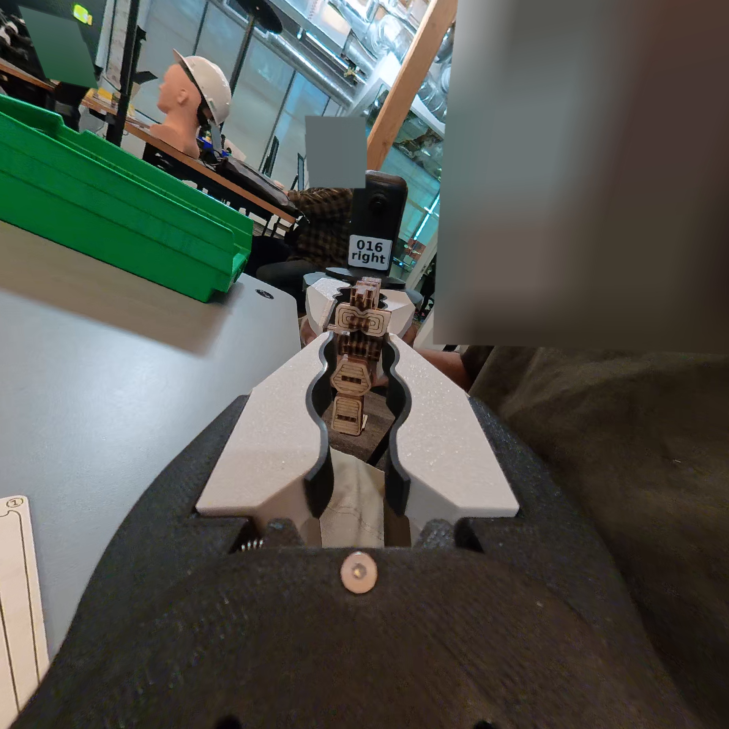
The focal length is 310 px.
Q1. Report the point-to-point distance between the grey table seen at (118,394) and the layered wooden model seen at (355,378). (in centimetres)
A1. 17.8

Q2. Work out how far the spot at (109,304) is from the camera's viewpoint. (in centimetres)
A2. 29.6

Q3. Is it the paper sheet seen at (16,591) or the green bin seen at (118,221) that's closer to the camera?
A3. paper sheet

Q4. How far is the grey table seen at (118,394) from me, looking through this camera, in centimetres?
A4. 21.2

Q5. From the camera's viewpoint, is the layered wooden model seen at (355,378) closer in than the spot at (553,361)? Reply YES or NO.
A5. YES

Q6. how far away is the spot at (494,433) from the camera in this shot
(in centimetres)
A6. 8.1

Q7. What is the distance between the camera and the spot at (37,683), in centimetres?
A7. 9.9

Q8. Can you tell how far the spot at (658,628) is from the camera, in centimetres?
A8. 15.0

